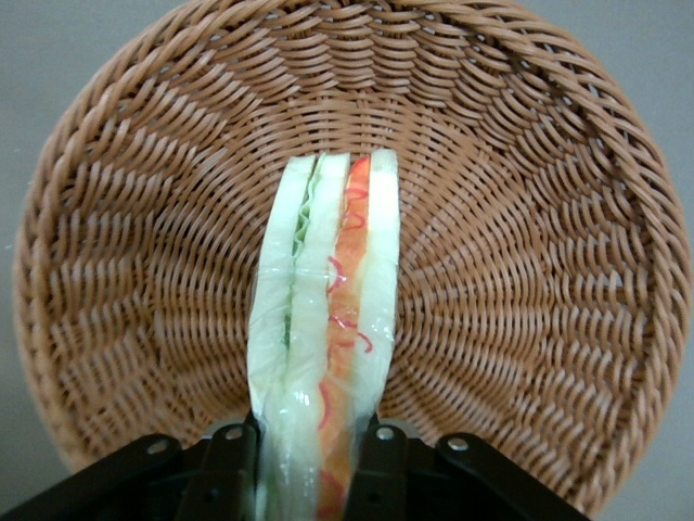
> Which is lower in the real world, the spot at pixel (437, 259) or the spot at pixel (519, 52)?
spot at pixel (437, 259)
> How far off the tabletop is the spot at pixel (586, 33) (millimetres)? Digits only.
0
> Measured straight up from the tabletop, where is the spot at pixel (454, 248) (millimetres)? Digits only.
16
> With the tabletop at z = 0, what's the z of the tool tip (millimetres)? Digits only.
79
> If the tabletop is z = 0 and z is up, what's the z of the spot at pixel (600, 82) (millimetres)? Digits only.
59
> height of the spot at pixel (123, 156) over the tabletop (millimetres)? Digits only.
39
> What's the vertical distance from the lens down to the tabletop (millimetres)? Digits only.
230
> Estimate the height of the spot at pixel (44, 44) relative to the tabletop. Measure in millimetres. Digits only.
0
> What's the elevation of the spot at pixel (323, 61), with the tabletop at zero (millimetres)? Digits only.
28
